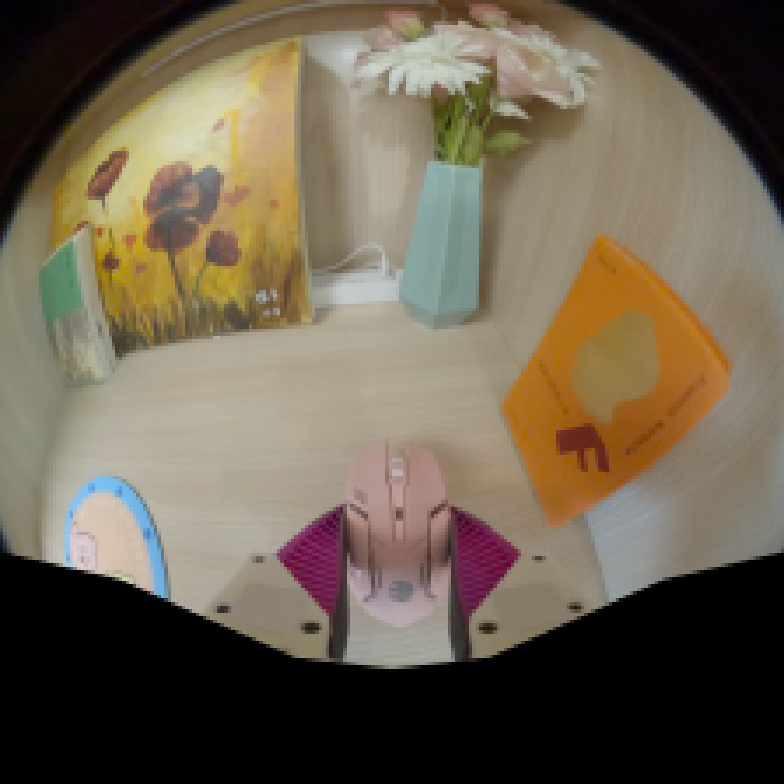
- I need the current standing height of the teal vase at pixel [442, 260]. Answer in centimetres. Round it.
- Roughly 19 cm.
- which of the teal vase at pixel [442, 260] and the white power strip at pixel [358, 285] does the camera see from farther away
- The white power strip.
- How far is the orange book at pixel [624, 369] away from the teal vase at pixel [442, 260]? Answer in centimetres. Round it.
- Roughly 20 cm.
